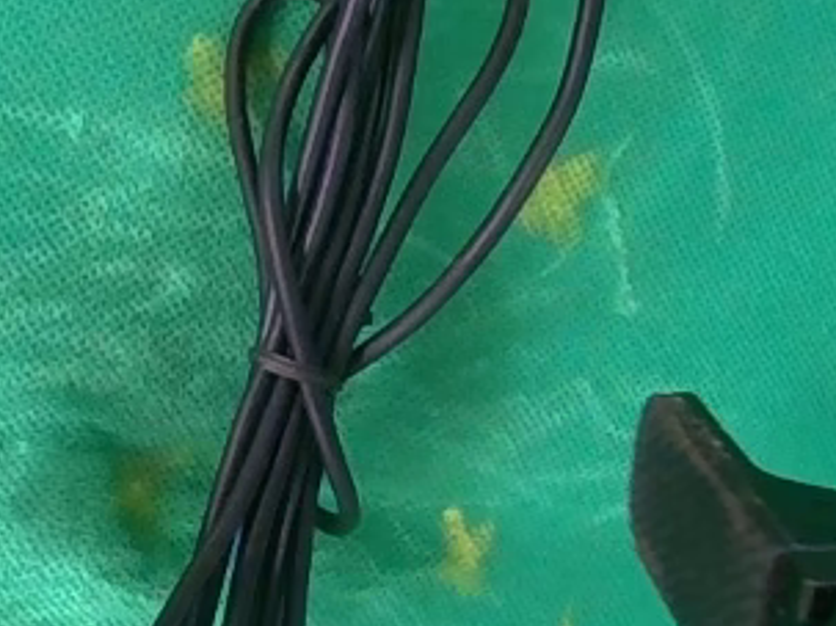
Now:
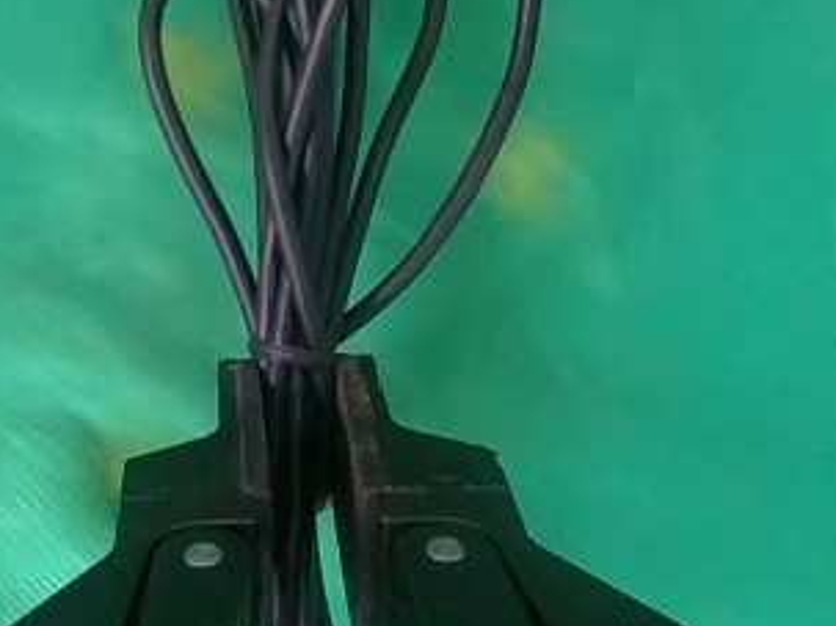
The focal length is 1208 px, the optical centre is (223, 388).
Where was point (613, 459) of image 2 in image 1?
hidden
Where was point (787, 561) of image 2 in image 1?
out of view
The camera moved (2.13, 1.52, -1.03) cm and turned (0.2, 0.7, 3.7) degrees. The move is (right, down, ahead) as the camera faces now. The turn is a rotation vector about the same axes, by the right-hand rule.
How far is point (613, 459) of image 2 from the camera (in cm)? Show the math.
Same point in image 1: hidden, so can't triangulate
Estimated depth ~ 22.1 cm
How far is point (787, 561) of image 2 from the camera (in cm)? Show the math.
Same point in image 1: out of view, so can't triangulate
Estimated depth ~ 23.8 cm
